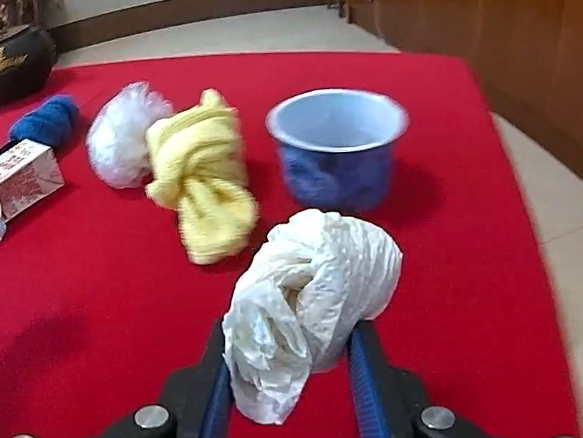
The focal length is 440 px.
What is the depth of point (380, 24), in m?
1.978
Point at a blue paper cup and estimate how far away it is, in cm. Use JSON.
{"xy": [347, 177], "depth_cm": 25.4}
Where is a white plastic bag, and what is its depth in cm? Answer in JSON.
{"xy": [116, 138], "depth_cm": 30.4}
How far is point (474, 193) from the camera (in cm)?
28.2
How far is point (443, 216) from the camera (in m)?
0.266
